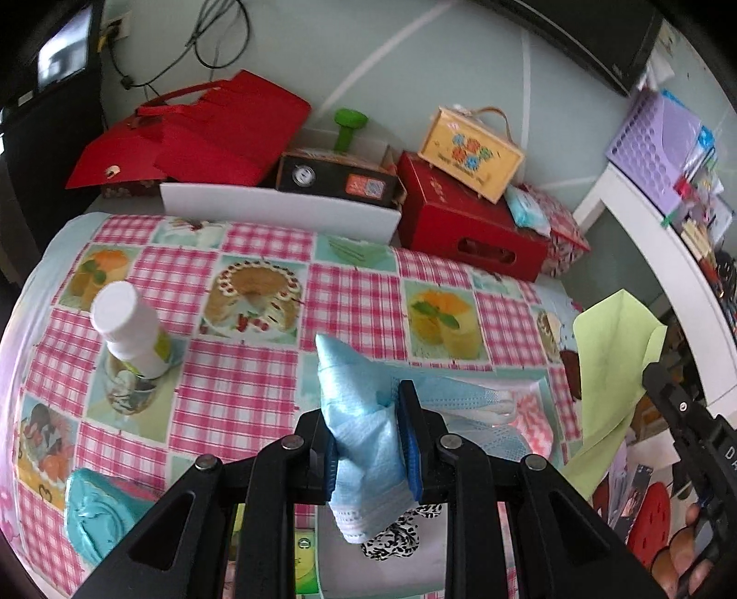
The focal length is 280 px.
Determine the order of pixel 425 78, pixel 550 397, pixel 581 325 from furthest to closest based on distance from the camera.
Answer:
1. pixel 425 78
2. pixel 550 397
3. pixel 581 325

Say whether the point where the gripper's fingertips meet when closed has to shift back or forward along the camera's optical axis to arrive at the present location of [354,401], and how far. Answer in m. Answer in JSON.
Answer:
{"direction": "back", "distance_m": 0.041}

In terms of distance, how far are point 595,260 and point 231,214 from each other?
1228mm

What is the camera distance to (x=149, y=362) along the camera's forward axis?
20.1 centimetres

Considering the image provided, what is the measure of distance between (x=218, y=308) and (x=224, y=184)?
0.708 ft

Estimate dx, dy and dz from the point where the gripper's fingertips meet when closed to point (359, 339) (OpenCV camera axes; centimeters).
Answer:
(-0.8, -0.9, 19.1)

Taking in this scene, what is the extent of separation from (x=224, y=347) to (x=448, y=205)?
0.434 meters

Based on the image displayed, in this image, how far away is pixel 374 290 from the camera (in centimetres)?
36.4

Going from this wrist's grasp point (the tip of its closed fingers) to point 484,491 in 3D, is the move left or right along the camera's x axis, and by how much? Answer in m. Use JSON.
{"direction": "right", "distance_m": 0.030}

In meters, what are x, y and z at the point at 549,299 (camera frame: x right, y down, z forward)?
(0.360, -0.034, 0.476)

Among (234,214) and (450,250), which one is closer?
(234,214)

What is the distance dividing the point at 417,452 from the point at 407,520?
18.6cm

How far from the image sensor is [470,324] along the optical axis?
0.379m

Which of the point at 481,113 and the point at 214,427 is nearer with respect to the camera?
the point at 214,427

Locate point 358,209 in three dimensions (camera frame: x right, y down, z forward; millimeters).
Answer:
(-14, -164, 412)

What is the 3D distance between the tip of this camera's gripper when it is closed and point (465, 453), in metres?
0.066

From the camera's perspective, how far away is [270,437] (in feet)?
0.777

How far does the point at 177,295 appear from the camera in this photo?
0.284 metres

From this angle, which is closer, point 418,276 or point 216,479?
point 216,479

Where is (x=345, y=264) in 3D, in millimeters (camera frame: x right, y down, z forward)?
(-29, -69, 373)

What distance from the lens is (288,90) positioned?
1.535ft

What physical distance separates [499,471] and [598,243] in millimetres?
1150

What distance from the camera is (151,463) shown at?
182mm

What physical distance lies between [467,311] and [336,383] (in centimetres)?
33.9

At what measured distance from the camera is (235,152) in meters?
0.325

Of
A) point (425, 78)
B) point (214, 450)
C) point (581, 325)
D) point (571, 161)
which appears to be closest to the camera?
point (581, 325)

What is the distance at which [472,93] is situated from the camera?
46.8cm
